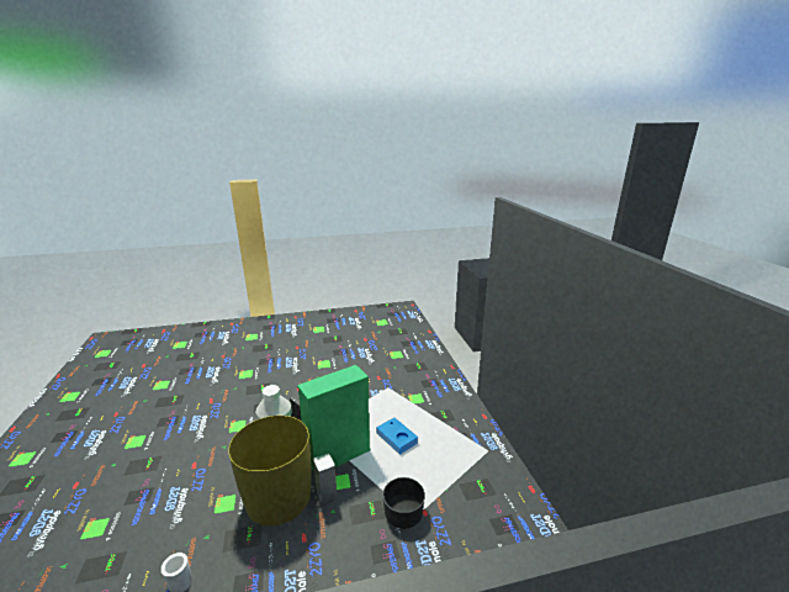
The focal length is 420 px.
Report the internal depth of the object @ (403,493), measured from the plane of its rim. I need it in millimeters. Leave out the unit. 37
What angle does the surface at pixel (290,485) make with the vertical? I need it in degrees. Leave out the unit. 2
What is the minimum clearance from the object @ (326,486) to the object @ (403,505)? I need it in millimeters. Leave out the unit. 82
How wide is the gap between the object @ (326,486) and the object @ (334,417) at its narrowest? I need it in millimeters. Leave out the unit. 35
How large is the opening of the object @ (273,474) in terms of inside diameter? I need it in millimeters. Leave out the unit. 124
